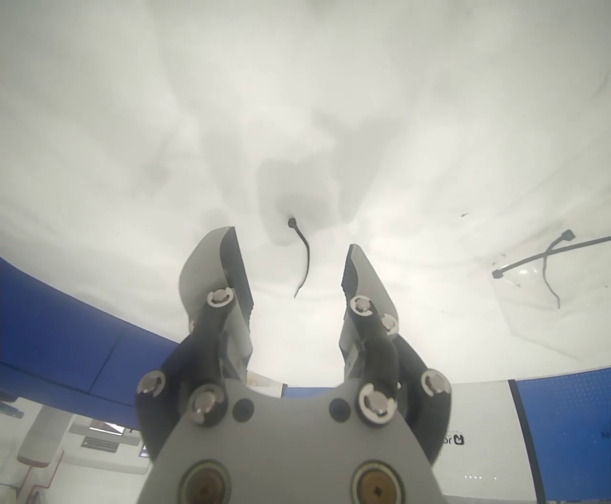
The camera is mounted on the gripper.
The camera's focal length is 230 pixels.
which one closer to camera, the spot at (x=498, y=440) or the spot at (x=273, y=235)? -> the spot at (x=273, y=235)
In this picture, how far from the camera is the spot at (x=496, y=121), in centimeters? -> 8.5 cm
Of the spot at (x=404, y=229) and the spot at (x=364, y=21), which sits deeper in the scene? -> the spot at (x=404, y=229)
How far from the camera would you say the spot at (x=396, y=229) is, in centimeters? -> 13.8 cm
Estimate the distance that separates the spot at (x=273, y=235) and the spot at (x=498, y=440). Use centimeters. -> 299.0 cm
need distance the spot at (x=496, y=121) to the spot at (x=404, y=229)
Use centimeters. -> 6.6 cm
